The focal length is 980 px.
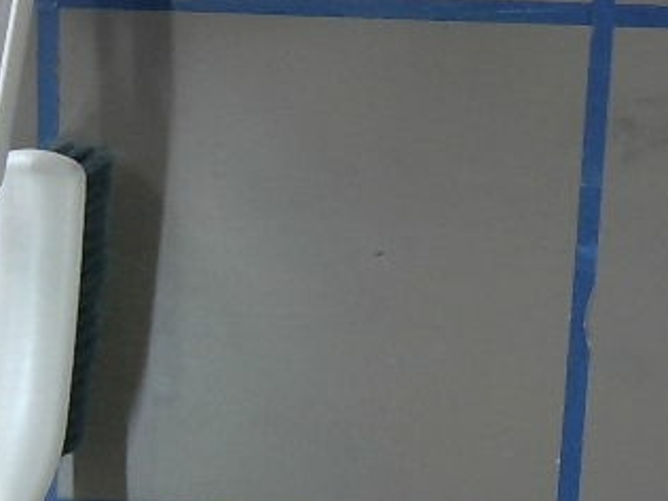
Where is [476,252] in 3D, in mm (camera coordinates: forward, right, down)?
(439, 64, 1)

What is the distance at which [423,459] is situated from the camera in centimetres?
45.2

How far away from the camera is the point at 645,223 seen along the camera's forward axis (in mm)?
432

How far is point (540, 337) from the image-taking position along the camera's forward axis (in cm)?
44.1

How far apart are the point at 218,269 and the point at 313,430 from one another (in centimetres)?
8.6

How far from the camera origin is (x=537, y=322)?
441 mm

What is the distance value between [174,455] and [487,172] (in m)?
0.20

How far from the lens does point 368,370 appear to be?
450 mm

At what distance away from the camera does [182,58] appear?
439 millimetres

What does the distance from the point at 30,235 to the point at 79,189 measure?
0.03 metres

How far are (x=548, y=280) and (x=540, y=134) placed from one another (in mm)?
65

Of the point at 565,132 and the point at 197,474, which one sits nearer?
the point at 565,132

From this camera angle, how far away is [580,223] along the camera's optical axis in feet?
1.42

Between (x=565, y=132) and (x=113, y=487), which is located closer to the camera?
(x=565, y=132)

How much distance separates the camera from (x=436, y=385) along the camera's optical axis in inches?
17.63

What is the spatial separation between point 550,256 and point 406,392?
0.295 feet

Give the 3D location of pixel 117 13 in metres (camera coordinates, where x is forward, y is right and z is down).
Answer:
(0.440, -0.096, -0.105)

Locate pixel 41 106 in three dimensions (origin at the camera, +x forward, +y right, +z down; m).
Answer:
(0.447, -0.132, -0.065)

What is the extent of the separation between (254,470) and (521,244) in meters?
0.16

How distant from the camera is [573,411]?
1.457 ft
